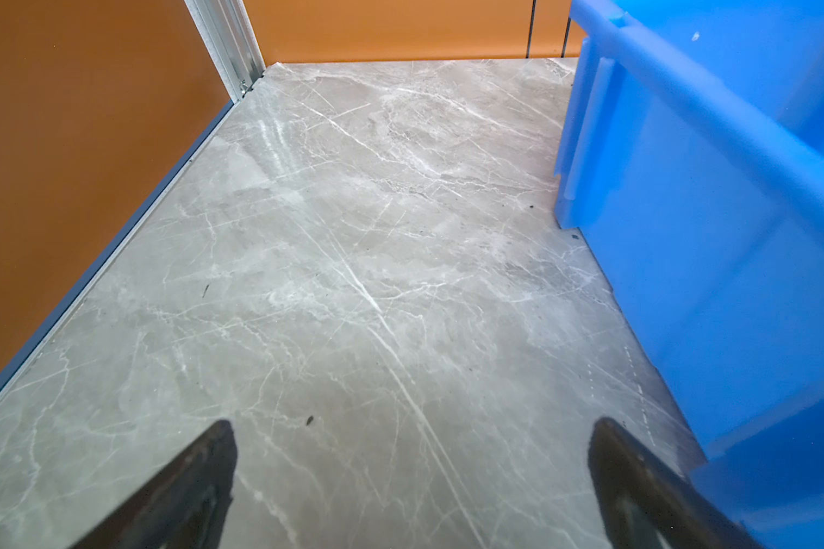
lateral correction for the blue bin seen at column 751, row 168 ... Right
Cam view up-or-down from the tool axis for the blue bin ... Up
